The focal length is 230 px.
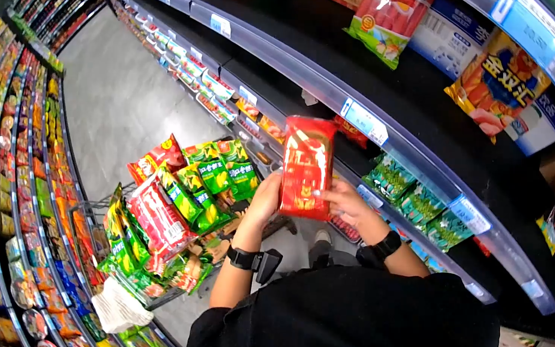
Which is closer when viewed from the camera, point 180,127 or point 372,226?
point 372,226

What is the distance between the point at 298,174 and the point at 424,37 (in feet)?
1.164

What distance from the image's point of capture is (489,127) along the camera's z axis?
254mm

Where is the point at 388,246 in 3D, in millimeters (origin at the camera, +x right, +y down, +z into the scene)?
(209, 145, 397)

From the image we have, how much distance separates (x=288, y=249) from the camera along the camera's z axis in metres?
1.385

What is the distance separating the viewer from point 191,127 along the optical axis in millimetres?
1661

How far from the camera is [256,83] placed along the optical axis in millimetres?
662

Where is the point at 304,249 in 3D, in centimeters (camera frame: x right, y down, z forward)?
(16.1, 47.8, 140.6)

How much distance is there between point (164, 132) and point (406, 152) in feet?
5.943

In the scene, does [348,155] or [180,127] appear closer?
[348,155]

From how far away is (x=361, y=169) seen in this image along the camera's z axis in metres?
0.599

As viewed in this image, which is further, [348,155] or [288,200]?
[348,155]

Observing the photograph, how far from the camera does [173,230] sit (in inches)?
19.63

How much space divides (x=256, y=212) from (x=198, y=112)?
1.479 metres

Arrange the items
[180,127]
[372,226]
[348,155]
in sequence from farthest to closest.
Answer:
[180,127]
[348,155]
[372,226]

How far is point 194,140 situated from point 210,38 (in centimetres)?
100.3

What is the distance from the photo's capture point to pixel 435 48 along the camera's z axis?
0.286 meters

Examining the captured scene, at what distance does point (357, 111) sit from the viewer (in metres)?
0.319

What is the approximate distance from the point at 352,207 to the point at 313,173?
101mm

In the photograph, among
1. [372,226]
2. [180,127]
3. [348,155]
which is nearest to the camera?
[372,226]

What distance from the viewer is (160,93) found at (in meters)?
1.858

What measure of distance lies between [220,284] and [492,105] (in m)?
0.550

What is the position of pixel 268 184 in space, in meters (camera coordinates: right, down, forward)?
(-0.016, 0.020, 0.426)
